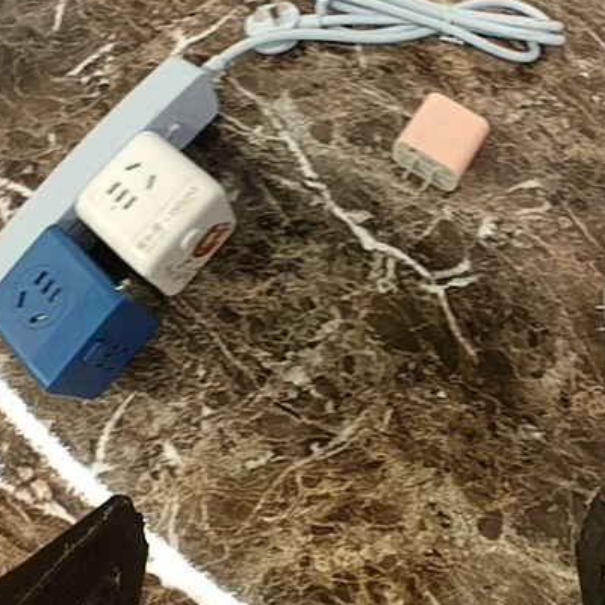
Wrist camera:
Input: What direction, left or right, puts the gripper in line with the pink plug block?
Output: My answer: right.
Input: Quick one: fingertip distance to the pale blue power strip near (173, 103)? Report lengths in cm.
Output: 24.3 cm, roughly.
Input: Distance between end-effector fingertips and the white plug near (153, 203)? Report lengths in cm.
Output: Estimated at 18.7 cm.
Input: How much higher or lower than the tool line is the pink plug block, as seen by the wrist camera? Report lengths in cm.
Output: You need 3.3 cm up.
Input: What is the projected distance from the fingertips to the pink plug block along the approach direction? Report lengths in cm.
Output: 22.7 cm forward.
